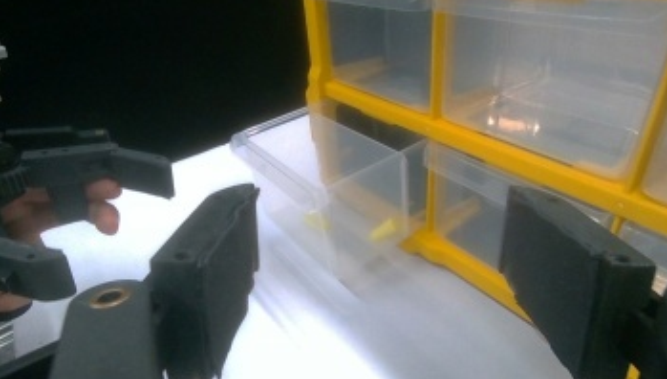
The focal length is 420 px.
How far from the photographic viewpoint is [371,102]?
32.3cm

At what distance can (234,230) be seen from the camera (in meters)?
0.08

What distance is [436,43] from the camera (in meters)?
0.25

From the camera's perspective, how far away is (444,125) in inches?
10.73

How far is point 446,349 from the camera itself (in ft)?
0.88

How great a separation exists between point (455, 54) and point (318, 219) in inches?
5.26

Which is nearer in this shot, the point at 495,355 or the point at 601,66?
the point at 601,66

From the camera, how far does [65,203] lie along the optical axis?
259mm

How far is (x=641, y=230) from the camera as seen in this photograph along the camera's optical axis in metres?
0.19

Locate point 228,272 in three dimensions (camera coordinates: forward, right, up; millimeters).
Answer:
(78, -19, -15)

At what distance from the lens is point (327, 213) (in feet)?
0.85

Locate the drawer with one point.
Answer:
(339,175)

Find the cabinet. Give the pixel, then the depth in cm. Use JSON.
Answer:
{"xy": [547, 69], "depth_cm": 21.0}

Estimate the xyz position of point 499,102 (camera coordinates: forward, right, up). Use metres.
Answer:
(0.239, 0.097, 0.051)

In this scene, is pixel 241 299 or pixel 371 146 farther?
pixel 371 146

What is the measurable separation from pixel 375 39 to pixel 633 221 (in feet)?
0.66

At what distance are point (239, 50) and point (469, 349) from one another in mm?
483

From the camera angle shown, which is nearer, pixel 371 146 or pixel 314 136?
pixel 371 146
